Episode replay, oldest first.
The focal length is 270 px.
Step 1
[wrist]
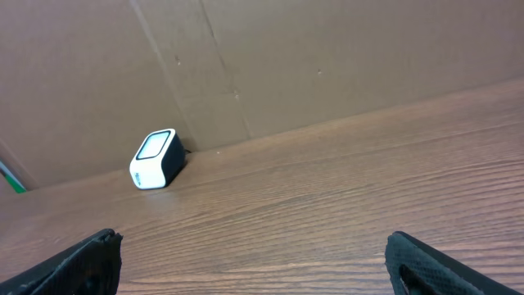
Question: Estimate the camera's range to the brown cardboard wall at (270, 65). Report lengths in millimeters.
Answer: 580mm

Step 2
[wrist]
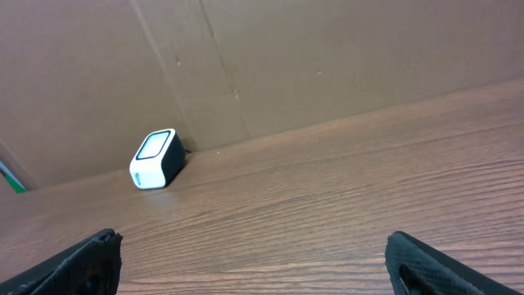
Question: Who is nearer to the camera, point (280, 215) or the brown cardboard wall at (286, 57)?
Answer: Point (280, 215)

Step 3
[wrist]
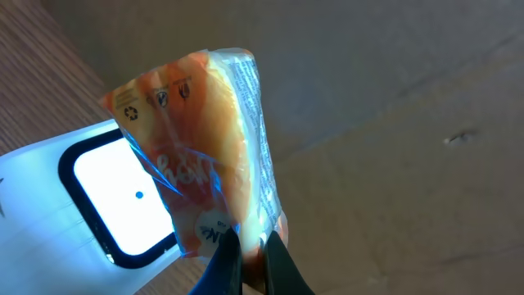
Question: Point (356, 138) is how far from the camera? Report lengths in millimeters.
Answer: 203mm

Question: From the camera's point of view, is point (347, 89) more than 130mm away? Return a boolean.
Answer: True

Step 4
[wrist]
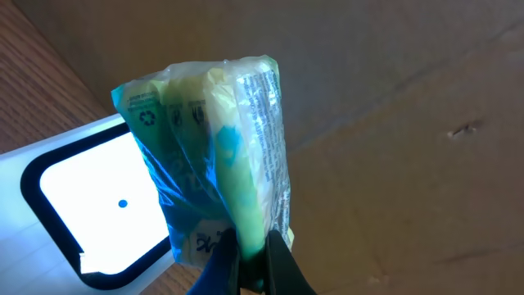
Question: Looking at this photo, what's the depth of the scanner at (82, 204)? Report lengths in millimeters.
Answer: 123mm

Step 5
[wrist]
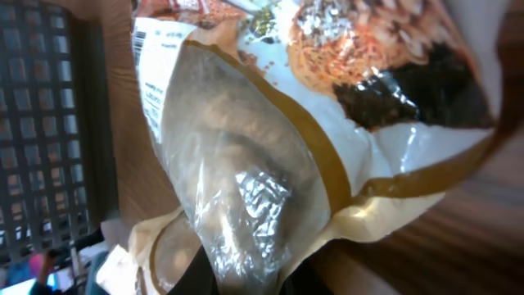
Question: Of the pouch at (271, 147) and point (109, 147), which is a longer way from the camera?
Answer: Point (109, 147)

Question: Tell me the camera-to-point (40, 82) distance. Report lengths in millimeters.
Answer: 346mm

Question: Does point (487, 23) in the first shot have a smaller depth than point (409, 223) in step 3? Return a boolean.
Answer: False

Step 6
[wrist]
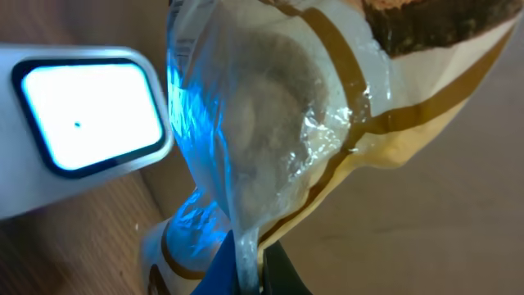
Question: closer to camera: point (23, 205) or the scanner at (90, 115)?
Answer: Point (23, 205)

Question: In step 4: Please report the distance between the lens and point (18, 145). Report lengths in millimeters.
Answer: 175mm

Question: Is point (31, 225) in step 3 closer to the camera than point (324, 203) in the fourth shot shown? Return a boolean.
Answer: True

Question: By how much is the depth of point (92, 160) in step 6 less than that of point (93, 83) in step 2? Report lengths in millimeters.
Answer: 496mm

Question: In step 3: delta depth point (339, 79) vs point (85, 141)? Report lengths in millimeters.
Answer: 56mm

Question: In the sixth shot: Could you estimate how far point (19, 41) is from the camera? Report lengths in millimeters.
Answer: 211mm

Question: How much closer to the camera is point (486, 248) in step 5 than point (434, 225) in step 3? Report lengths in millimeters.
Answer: 144mm

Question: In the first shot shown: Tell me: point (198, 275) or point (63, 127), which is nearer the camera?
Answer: Point (198, 275)

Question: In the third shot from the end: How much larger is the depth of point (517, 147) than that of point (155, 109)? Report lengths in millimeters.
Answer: 86mm

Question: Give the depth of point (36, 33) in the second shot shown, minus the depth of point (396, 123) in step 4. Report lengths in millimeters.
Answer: 443mm

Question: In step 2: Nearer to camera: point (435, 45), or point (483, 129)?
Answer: Point (483, 129)

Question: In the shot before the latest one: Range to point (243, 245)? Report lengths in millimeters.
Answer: 67mm

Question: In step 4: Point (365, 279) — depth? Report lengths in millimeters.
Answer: 241mm

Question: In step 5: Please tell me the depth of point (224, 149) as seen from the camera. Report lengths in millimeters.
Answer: 75mm

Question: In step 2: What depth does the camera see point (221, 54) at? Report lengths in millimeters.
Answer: 583mm

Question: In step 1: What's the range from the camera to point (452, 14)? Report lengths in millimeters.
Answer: 489mm

